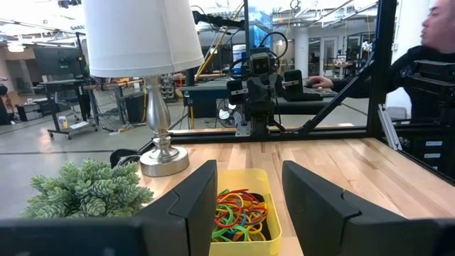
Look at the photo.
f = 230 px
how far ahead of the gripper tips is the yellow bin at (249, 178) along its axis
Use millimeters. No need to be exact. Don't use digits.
Two hundred fifty-one millimetres.
